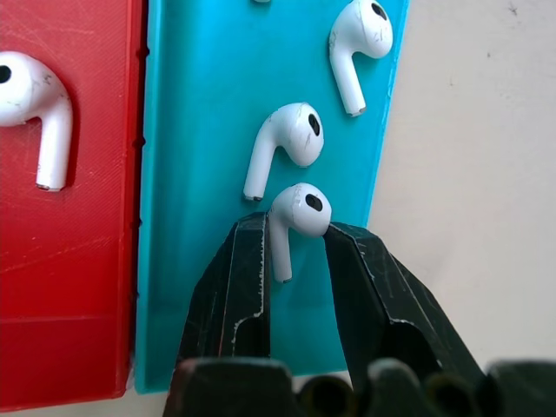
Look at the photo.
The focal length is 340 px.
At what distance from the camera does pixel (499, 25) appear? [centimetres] Approximately 12.2 centimetres
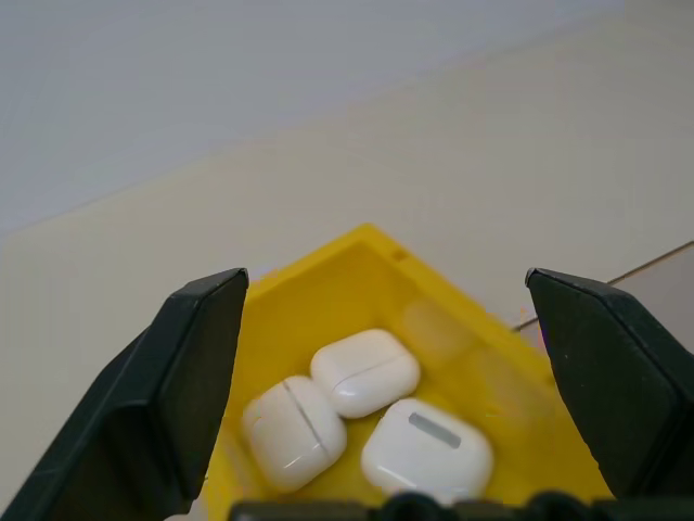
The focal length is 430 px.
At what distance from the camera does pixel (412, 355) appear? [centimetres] Approximately 22.1 centimetres
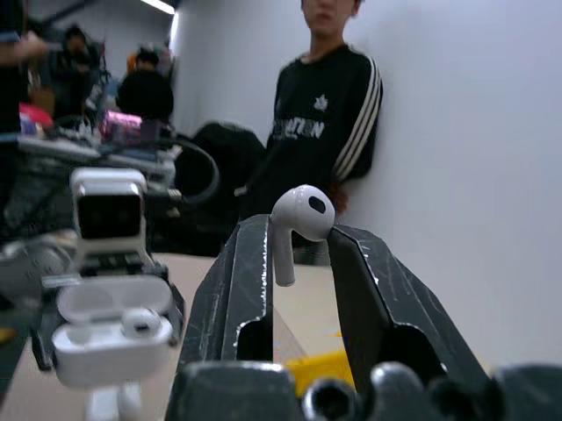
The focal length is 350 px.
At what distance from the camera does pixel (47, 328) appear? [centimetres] Approximately 16.7 centimetres
